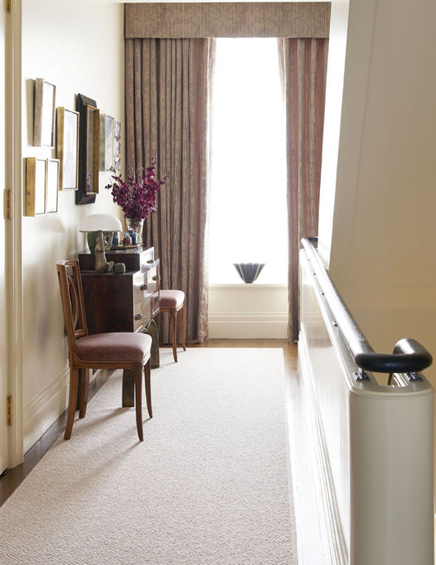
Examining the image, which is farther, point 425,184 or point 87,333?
point 87,333

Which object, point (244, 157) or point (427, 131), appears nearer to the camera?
point (427, 131)

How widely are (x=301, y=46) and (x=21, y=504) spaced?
4.58 m

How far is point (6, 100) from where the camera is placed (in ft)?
11.9

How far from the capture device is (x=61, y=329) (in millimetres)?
4706

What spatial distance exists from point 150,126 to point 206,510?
4130 millimetres

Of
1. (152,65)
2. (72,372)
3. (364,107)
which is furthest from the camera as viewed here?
(152,65)

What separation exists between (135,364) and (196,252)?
2.68m

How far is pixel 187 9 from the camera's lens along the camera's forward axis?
643 cm

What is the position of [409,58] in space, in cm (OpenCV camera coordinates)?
(78, -92, 312)

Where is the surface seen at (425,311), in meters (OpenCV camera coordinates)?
(1.14, 0.16, 4.17)

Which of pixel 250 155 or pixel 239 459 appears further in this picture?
pixel 250 155

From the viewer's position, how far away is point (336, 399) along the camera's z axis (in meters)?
2.60

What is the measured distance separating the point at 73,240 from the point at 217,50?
2600 mm

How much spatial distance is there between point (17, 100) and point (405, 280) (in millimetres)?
2155

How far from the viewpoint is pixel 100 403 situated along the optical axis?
4892 mm

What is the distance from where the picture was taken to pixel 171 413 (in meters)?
4.64

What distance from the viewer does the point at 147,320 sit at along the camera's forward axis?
16.9 ft

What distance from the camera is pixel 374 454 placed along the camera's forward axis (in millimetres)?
1638

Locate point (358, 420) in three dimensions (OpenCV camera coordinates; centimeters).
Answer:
(30, 30, 166)

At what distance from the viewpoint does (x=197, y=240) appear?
6.71 m

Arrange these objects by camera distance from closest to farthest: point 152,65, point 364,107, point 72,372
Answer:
point 364,107
point 72,372
point 152,65

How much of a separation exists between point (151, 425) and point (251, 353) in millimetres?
2022
